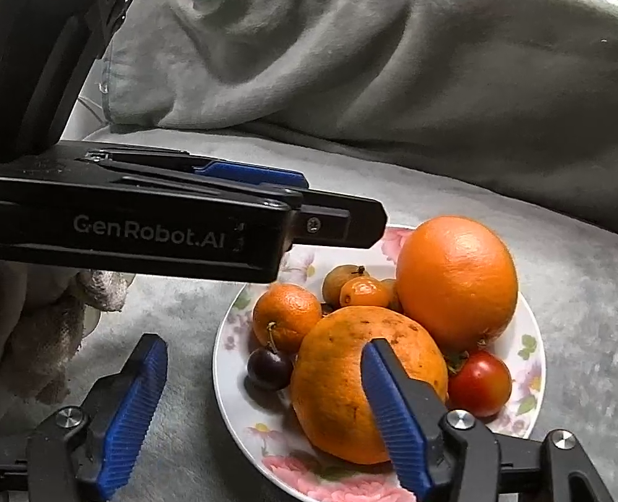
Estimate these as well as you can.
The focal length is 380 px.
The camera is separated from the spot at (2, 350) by 10.3 centimeters.
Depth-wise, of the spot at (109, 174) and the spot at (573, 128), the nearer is the spot at (109, 174).
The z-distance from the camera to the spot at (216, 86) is 39.5 centimeters.
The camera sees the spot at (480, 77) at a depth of 26.0 centimeters.
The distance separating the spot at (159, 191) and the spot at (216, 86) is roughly 37.0 centimeters.
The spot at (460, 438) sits 7.4 centimeters from the camera.
